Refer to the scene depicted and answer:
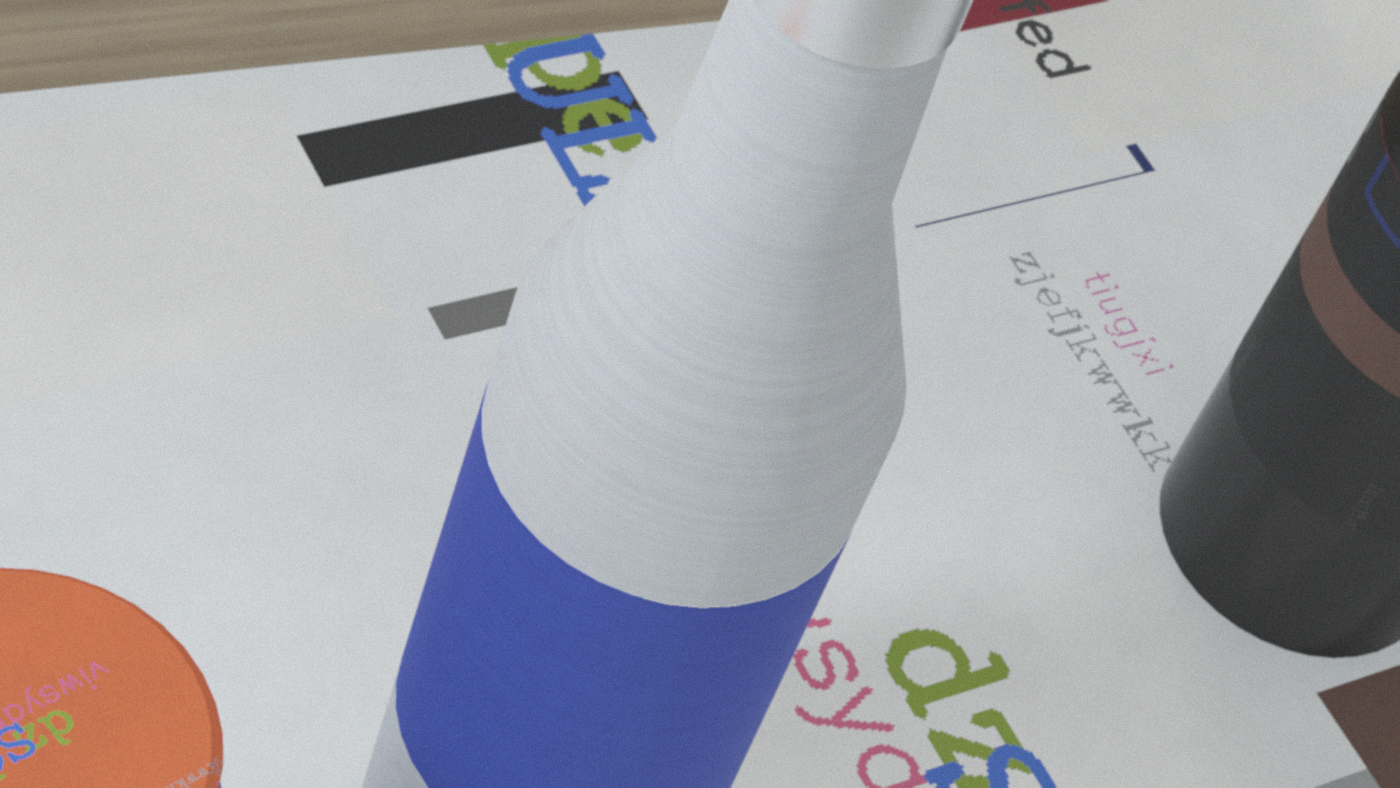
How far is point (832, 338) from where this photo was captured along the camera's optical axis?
1.490ft

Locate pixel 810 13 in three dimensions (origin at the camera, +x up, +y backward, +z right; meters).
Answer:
(0.048, -0.413, 0.014)

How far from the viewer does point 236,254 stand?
25.78 inches

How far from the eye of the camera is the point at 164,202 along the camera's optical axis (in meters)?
0.659

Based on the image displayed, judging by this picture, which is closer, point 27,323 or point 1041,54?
point 27,323

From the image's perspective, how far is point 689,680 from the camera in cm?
49.8

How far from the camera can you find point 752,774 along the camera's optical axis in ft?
1.991

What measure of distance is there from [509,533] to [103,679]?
6.4 cm

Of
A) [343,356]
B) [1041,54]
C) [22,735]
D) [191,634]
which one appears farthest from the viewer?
[1041,54]

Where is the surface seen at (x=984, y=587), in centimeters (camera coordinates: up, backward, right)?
(-3.8, -64.8, 5.6)

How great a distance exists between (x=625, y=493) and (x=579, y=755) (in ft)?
0.212

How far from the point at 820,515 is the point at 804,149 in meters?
0.067

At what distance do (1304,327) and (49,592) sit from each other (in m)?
0.252

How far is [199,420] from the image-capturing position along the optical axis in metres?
0.627

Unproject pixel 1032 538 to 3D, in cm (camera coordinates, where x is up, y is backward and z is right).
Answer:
(-2.9, -65.9, 6.7)

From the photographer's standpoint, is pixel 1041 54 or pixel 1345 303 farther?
pixel 1041 54

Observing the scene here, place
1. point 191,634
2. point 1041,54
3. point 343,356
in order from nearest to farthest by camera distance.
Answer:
point 191,634
point 343,356
point 1041,54

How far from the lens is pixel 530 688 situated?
0.505 meters

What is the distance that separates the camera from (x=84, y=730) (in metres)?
0.460

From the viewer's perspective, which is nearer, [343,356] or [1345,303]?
[1345,303]

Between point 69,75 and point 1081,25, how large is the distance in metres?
0.237

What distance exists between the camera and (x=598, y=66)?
713 mm
